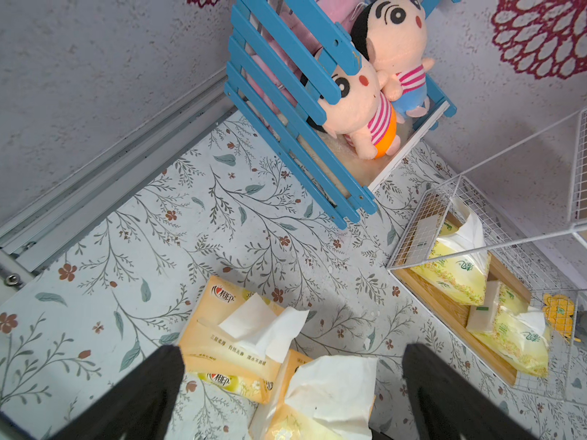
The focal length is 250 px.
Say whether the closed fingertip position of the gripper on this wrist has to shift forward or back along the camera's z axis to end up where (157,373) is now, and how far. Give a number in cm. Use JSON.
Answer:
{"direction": "back", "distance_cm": 1.8}

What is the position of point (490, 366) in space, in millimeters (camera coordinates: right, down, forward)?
(340, 236, 417)

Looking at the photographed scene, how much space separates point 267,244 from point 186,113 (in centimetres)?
25.0

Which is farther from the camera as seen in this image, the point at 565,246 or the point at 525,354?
the point at 565,246

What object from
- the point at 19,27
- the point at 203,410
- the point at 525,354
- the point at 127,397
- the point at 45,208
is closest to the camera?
the point at 127,397

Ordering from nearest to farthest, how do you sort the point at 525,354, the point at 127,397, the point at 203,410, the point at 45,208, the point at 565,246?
the point at 127,397
the point at 203,410
the point at 45,208
the point at 525,354
the point at 565,246

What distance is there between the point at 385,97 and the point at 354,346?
1.158 feet

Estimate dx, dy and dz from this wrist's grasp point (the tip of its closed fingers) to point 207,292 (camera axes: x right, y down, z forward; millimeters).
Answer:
(-93, 22, 169)

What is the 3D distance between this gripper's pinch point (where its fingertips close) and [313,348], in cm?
27.2

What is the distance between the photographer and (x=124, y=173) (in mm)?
355

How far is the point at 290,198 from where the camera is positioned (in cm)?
39.8

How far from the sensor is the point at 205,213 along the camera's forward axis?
350 millimetres

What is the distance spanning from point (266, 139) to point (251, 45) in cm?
12.8

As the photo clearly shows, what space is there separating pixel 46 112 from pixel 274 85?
0.255 m

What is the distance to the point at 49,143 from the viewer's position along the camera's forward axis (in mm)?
299

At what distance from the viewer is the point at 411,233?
0.442 metres

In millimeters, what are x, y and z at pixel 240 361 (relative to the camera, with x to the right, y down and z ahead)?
(-54, 136, 255)

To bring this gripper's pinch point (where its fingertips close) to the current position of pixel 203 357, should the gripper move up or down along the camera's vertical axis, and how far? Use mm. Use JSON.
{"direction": "down", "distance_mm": 79}

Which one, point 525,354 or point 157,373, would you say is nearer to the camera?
point 157,373

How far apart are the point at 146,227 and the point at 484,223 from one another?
633 millimetres

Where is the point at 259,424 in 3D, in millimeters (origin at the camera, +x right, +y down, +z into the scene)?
(-36, 207, 269)

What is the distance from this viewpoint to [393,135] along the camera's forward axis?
0.380 m

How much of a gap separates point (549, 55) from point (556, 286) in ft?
1.475

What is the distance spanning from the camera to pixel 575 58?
0.370m

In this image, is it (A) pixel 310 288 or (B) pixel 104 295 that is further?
(A) pixel 310 288

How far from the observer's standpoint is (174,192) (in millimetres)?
345

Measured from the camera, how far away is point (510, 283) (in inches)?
18.95
